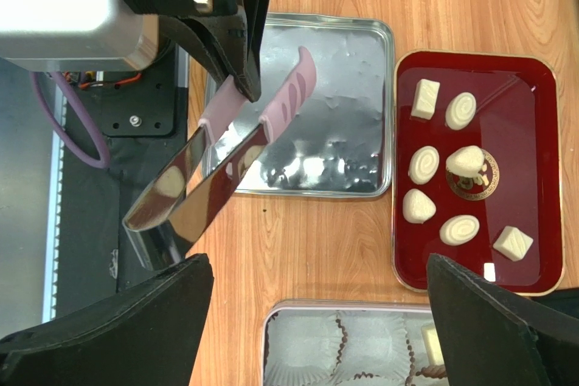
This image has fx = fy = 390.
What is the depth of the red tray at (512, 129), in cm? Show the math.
Real size ≈ 16.4 cm
Edge pixels: (394, 171), (559, 175)
Size in pixels = √((559 - 394)² + (175 - 171)²) = 165 px
Distance from the camera = focal length × real size / size in pixels = 390 × 16.4 / 165 = 38.8 cm
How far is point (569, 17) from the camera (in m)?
0.422
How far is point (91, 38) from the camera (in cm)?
9.2
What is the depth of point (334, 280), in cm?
38.0
